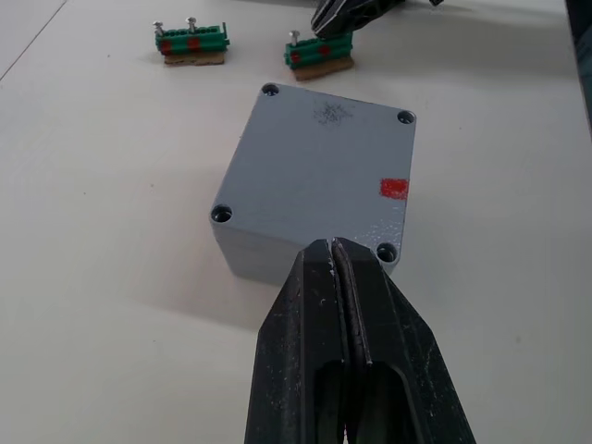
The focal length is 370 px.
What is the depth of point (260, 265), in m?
0.153
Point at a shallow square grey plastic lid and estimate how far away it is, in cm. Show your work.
Position in the image: (319, 157)
Endpoints: (225, 174), (405, 204)
Size in pixels = sqrt((405 - 225)^2 + (204 - 174)^2) = 182 px
Actual size ≈ 6.9 cm
Distance from the camera = focal length * actual size / size in pixels = 370 * 6.9 / 182 = 14.0 cm
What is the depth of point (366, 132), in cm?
15.1
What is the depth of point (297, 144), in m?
0.146
